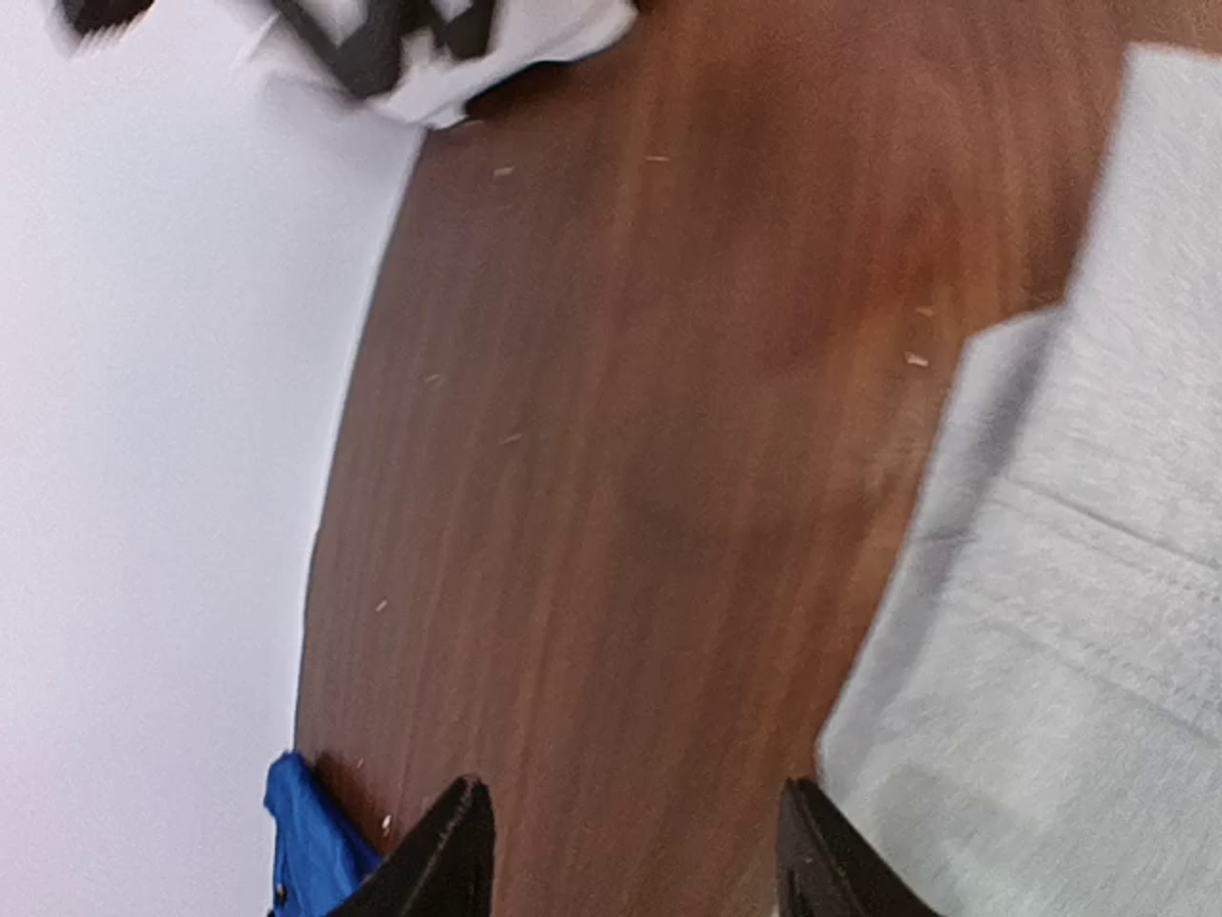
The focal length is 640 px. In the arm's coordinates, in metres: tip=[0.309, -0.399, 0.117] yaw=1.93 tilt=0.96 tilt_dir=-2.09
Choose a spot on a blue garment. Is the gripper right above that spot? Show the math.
Blue garment: at (325, 858)
Where the gripper would land: (881, 726)
Error right in the picture ≈ -0.350 m
Error up in the picture ≈ -0.132 m
Picture right, in the arm's axes = (cos(yaw), sin(yaw)) = (cos(1.93), sin(1.93)) = (-0.352, 0.936)
Picture up, in the arm's axes = (-sin(yaw), cos(yaw)) = (-0.936, -0.352)
Move = error right × picture right + error up × picture up = -0.350 × (-0.352, 0.936) + (-0.132) × (-0.936, -0.352) = (0.247, -0.281) m
New position = tip + move = (0.309, -0.399) + (0.247, -0.281) = (0.556, -0.680) m
Distance to move = √(0.247² + (-0.281)²) = 0.374 m
Lined up (within 0.02 m)? 0.374 ≥ 0.02, so no
